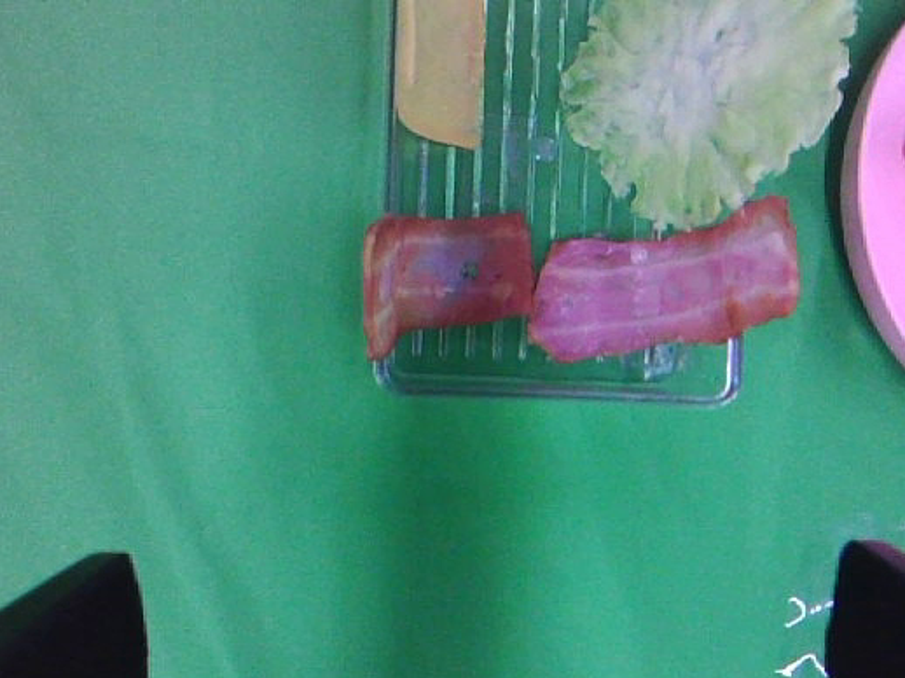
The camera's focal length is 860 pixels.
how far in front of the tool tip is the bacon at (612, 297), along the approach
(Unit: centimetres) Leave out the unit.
23.9
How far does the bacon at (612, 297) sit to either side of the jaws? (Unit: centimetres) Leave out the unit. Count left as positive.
-5.5
